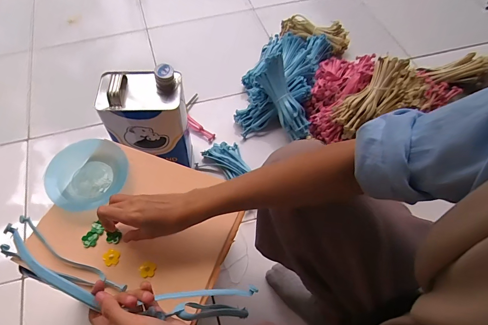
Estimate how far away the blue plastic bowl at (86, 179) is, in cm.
49.2
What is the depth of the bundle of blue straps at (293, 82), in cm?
86.4
